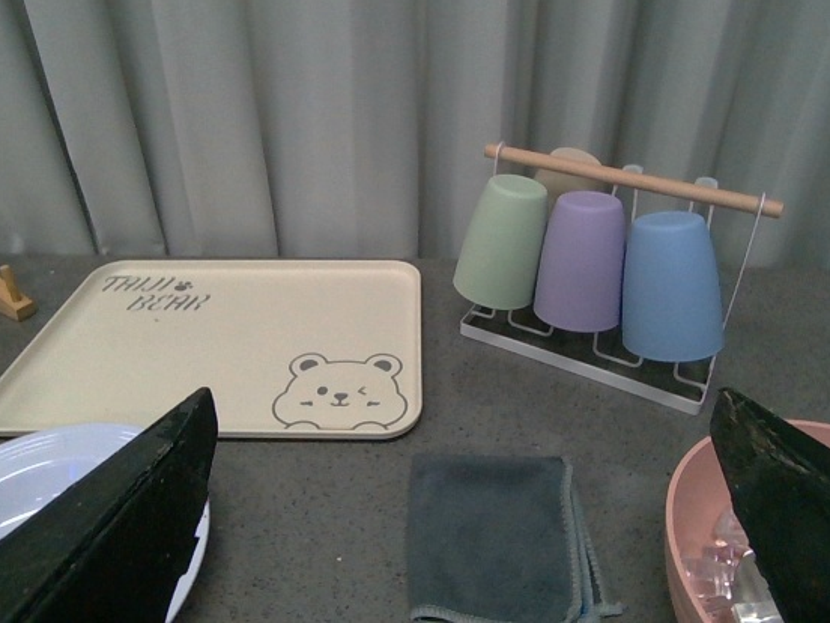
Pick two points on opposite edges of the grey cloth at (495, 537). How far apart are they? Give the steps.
True size ≈ 12.2 cm
Opposite edges: (406, 537), (588, 537)
Size in pixels = 588 - 406 = 182 px
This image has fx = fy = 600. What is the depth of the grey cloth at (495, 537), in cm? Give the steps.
Depth = focal length · true size / size in pixels = 600 · 12.2 / 182 = 40.2 cm
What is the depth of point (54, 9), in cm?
58.9
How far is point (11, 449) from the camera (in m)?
0.435
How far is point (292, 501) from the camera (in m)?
0.436
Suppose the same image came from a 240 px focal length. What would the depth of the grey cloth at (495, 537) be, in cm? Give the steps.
Depth = focal length · true size / size in pixels = 240 · 12.2 / 182 = 16.1 cm
